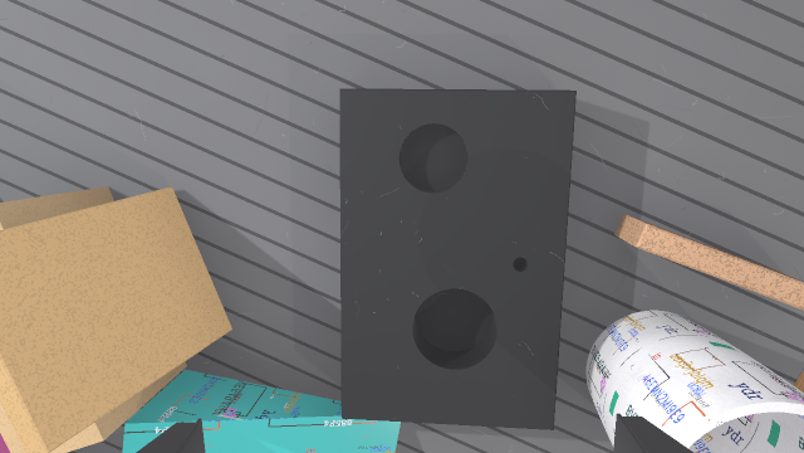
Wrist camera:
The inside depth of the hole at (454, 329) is 2 centimetres.
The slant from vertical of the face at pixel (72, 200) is 0°.
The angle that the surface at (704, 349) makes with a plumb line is 2°.
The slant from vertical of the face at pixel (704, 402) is 0°.
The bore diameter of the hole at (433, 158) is 3 centimetres.
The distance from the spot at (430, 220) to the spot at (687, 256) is 10 centimetres.
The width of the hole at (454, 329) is 3 centimetres.
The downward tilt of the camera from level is 79°.
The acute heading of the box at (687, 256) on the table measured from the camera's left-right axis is 20°.
